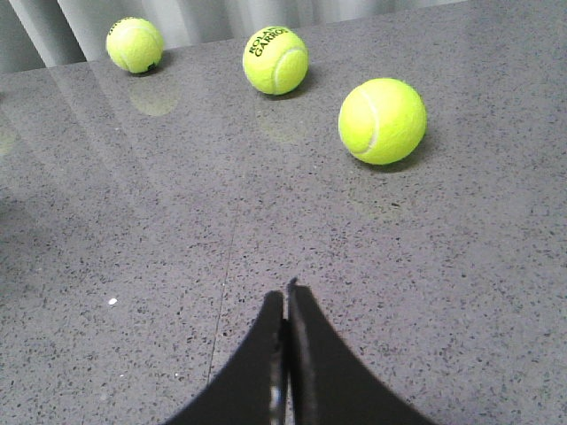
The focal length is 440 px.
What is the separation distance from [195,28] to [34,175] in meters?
0.31

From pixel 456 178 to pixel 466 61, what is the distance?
18.5 cm

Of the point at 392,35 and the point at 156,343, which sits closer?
the point at 156,343

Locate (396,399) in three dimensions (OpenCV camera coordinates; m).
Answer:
(0.018, 0.030, 0.067)

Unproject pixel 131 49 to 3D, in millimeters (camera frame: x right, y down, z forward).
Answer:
(-179, -184, 529)

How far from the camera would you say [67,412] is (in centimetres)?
25.2

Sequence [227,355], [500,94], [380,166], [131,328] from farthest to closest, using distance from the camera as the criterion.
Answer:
[500,94], [380,166], [131,328], [227,355]

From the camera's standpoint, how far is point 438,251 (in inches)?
11.40

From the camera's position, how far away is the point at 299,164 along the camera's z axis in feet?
1.25

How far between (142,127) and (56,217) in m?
0.14

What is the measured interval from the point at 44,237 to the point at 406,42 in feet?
1.40

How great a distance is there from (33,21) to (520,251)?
0.67 meters

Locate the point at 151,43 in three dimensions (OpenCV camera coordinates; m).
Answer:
(-0.159, -0.196, 0.542)

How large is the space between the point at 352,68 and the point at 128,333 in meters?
0.36

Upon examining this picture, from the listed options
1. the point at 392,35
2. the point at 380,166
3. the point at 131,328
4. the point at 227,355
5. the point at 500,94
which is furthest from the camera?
the point at 392,35

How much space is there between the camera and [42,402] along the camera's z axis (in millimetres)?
259

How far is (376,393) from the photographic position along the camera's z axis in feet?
0.22

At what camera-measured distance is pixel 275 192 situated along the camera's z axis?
14.10 inches

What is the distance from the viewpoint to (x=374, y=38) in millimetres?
530

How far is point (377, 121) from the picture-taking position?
12.59 inches

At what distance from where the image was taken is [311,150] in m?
0.39

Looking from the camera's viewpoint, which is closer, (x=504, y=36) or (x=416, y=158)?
(x=416, y=158)

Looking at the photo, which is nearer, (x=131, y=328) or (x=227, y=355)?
(x=227, y=355)
